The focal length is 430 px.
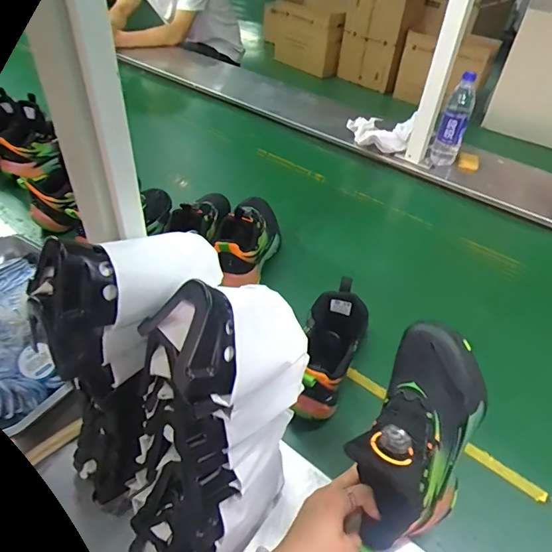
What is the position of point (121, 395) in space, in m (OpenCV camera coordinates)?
(-0.140, 0.109, 0.394)

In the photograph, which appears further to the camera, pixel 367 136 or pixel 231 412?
pixel 367 136

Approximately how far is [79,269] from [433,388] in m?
0.356

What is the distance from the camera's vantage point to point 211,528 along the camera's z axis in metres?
0.380

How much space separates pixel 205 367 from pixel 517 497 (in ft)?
1.562

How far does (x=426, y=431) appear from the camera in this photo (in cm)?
43.7

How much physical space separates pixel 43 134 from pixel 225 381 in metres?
0.807

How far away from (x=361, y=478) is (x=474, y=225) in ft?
2.830

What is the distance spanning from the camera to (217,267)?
1.351ft

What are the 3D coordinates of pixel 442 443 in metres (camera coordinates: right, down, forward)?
(0.169, 0.170, 0.441)

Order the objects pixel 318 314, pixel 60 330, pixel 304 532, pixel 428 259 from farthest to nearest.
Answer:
1. pixel 428 259
2. pixel 318 314
3. pixel 304 532
4. pixel 60 330

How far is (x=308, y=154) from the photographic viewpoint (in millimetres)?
1279

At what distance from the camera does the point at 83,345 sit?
1.143 ft

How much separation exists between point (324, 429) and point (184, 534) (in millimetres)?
266

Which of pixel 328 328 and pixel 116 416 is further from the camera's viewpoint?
pixel 328 328

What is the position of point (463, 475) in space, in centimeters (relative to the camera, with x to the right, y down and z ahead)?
(24.1, 25.6, 55.8)

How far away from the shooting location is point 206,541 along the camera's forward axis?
380 millimetres

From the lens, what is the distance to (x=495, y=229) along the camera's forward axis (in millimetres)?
1128

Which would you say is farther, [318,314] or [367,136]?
[367,136]

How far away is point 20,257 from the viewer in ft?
2.283

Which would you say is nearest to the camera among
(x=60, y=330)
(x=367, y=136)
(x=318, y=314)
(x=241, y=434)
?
(x=60, y=330)

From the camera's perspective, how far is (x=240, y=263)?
0.720 metres

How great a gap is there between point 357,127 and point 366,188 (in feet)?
0.573
